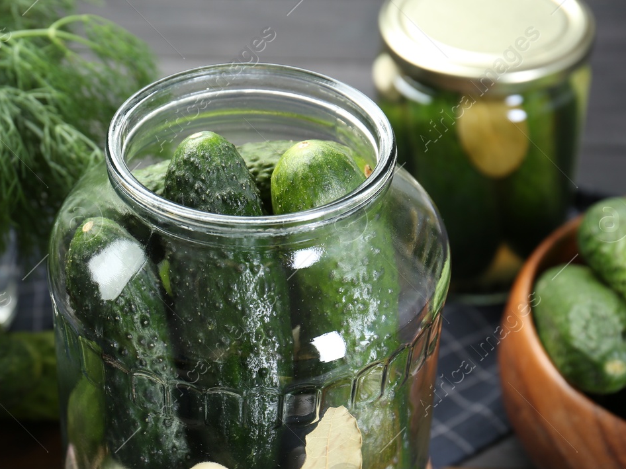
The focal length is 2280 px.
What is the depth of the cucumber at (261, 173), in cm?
64.7
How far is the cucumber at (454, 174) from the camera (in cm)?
78.6
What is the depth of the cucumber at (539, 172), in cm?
78.9
